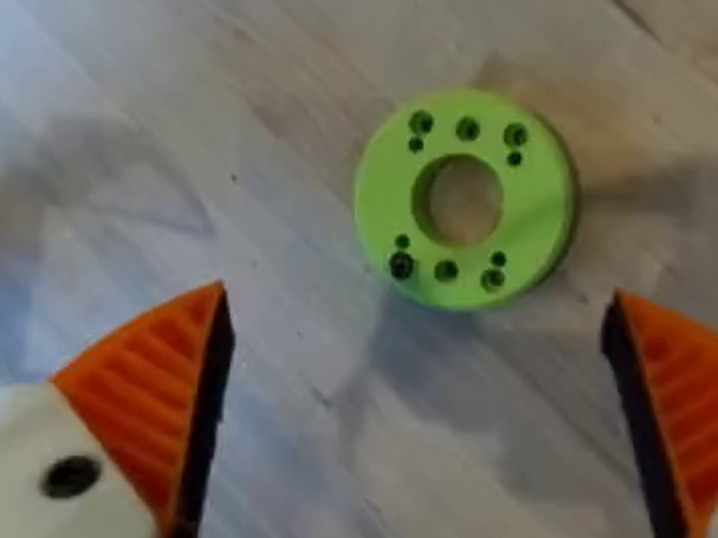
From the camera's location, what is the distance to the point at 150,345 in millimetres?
174

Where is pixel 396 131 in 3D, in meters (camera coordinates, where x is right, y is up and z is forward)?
(0.015, 0.055, 0.295)

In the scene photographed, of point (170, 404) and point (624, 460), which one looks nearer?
point (170, 404)

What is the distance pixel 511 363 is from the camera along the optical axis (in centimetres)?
30.4

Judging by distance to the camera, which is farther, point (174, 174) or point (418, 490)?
point (174, 174)

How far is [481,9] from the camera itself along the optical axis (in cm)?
29.9

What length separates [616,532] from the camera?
29.7 centimetres

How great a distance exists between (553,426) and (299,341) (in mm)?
118

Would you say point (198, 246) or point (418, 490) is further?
point (198, 246)

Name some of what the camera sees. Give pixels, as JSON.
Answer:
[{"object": "lime-green ring", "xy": [466, 198]}]

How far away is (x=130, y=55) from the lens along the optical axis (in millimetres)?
358

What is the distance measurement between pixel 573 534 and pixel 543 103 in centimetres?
18.0

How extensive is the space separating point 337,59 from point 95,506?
0.233m

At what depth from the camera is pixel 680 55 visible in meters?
0.273

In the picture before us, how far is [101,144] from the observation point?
1.200ft

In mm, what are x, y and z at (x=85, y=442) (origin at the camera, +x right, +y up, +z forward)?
(-52, -34, 146)

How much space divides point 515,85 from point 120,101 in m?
0.188

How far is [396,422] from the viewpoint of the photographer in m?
0.324
